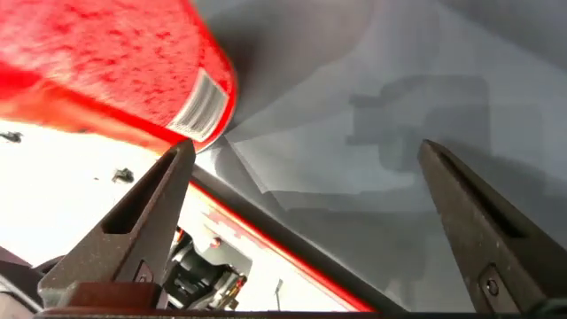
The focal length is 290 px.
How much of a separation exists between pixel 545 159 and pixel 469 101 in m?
0.042

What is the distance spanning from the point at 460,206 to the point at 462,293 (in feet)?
0.216

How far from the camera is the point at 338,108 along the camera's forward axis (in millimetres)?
143

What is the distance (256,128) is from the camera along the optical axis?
15.2 centimetres

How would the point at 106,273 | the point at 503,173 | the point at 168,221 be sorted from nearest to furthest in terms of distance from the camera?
the point at 106,273 → the point at 168,221 → the point at 503,173

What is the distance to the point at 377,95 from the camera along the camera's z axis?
0.142 m

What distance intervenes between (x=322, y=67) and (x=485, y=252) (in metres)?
0.104

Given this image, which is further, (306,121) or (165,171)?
(306,121)

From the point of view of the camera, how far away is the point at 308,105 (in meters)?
0.146

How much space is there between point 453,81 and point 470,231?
8.3 centimetres

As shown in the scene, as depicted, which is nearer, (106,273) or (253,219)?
(106,273)

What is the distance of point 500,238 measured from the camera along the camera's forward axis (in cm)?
7.5

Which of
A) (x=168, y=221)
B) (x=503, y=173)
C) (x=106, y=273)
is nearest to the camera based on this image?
(x=106, y=273)

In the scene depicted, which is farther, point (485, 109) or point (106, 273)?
point (485, 109)

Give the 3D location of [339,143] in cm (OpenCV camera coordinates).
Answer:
(2.8, -0.8, 14.3)

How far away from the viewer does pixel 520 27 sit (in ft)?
0.450

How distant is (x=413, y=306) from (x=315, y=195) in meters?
0.069

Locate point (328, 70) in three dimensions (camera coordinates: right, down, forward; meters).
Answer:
(0.023, -0.045, 0.146)

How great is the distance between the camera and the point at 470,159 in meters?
0.135

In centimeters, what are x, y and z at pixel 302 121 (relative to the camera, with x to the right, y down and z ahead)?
(1.0, -1.9, 14.6)

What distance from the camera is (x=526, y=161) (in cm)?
13.3

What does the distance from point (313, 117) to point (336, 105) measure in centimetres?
1.3

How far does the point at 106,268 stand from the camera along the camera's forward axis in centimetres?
7.0
